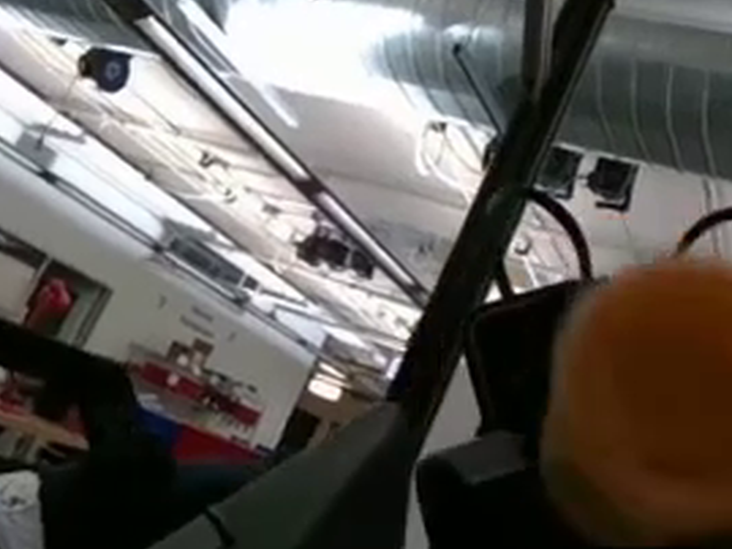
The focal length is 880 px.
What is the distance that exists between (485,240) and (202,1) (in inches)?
111.39

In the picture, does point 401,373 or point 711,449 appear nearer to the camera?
point 711,449

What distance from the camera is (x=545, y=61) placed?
77.2cm

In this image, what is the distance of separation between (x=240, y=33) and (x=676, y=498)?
11.091ft

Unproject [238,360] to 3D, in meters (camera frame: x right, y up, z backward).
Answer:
(-0.803, -0.563, -6.023)

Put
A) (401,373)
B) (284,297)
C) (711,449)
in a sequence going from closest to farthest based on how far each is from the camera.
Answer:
(711,449), (401,373), (284,297)

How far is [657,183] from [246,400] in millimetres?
3349

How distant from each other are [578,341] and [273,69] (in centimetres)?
337.4

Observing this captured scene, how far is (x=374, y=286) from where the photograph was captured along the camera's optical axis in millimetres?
5719

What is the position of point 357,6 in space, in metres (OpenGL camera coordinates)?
(-0.013, 0.855, -2.883)

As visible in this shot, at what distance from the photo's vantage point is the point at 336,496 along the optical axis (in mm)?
80

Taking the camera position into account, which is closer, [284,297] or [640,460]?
[640,460]

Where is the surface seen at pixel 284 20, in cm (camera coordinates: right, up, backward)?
(-26.3, 87.4, -314.5)

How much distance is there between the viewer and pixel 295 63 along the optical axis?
10.806 feet

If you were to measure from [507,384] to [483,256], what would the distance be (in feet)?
1.459

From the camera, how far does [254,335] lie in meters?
6.092

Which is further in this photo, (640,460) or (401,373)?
(401,373)

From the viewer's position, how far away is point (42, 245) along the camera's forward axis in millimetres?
5689

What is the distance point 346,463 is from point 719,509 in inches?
1.82

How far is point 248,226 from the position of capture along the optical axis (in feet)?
18.422

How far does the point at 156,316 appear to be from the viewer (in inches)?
236.78

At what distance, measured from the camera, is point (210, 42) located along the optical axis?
3.544 meters

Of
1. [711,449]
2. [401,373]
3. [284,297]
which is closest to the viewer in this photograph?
[711,449]
